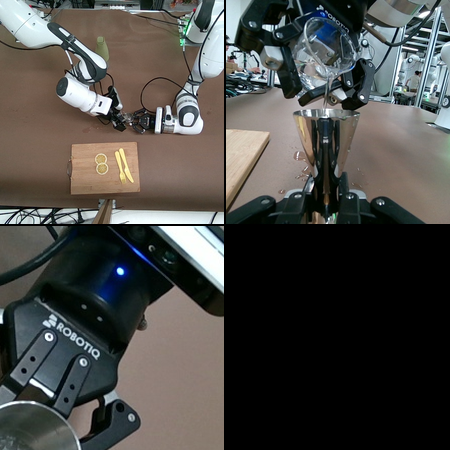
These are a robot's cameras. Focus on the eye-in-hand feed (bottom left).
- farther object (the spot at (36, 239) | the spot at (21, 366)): The spot at (36, 239)
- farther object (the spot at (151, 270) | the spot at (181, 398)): The spot at (181, 398)
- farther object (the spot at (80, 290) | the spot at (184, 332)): The spot at (184, 332)
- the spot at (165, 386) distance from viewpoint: 15.3 inches
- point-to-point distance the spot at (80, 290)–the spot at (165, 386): 7.9 inches
